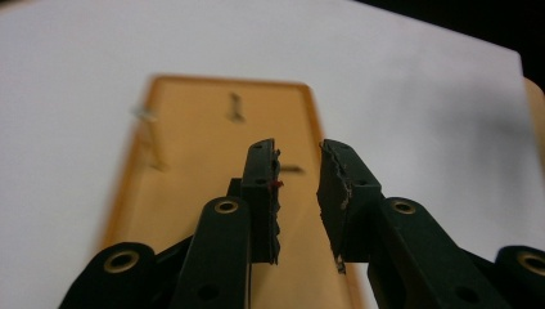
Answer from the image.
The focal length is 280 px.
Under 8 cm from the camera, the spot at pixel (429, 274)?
Yep.
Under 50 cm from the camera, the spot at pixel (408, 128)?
Yep.
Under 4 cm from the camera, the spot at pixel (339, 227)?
Nope.
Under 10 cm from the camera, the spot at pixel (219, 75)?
Nope.
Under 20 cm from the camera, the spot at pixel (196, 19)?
Nope.
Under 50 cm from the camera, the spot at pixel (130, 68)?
Yep.
